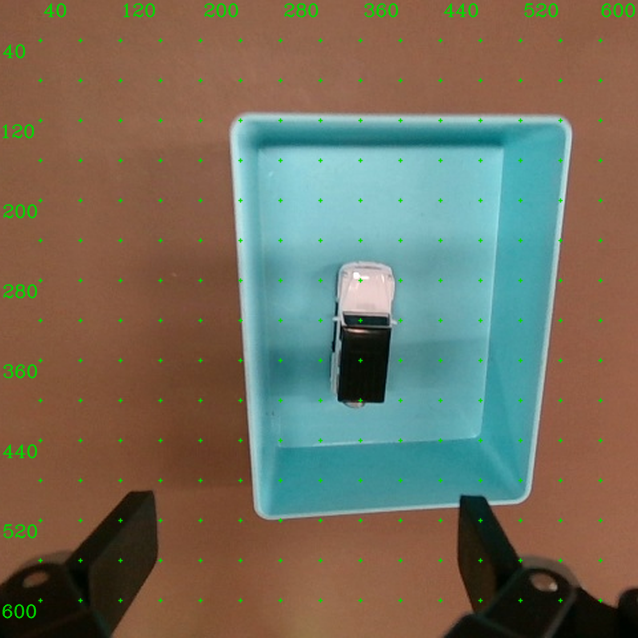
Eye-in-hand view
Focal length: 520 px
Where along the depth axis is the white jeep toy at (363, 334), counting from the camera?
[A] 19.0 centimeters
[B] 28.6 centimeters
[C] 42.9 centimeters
[C] 42.9 centimeters
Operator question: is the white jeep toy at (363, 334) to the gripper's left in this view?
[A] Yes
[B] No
[B] No
